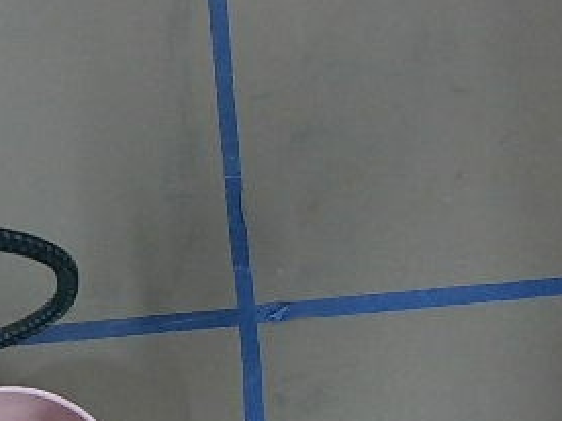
Is the separation between the spot at x=540, y=7 and the camera under 120 cm?
Yes
How far into the scene is the spot at x=328, y=1, counting from the camera?
Around 53.0 cm
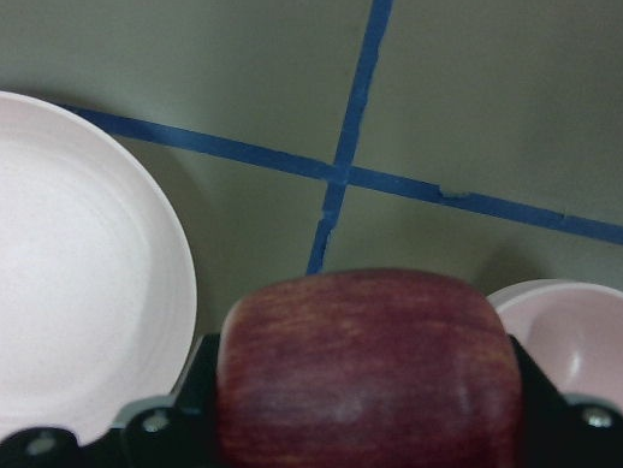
Is the separation between the spot at x=28, y=260 and the camera under 20 cm?
No
How far into the scene is the spot at x=55, y=37, counting from the camera?
Around 27.8 cm
